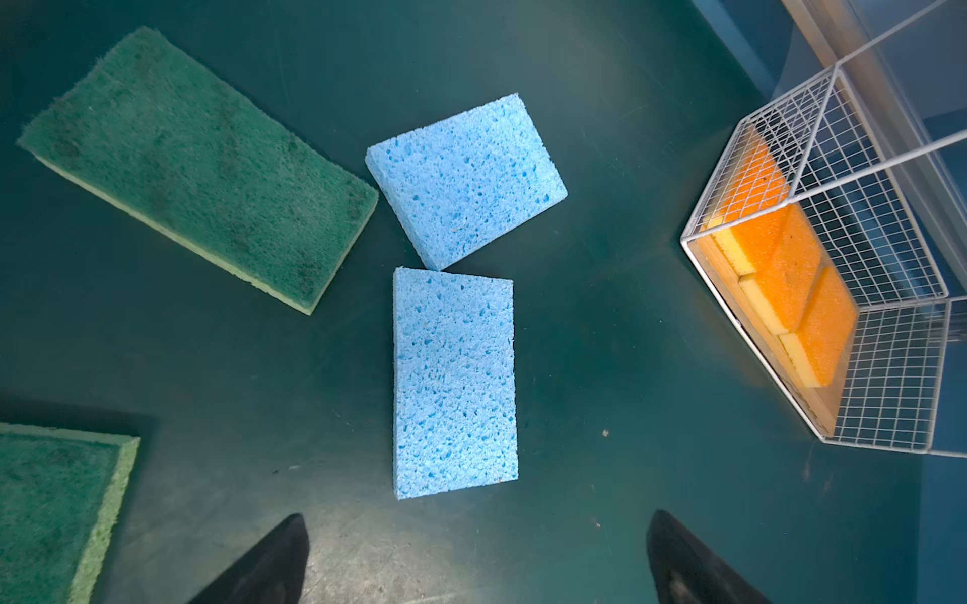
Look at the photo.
> Which direction and how far sideways to align the fingertips with the green sponge near x=152, y=133? Answer in cm.
Left: 14.8 centimeters.
> Looking at this frame, how far are the fingertips from the blue sponge near x=455, y=411? Answer in cm.
10.2 centimeters.
> What depth would a depth sensor at the camera report for the orange sponge near x=814, y=345? Answer in cm.
33.4 centimeters.
> With respect to the gripper, is the orange sponge near x=814, y=345 located on the left or on the right?
Right.
> What's the approach distance from the fingertips to the green sponge near x=152, y=133? Answer in cm.
11.0 centimeters.
> My hand camera: how far up or down to the green sponge near x=152, y=133 from my aim? Answer in cm.
Up: 8.9 centimeters.
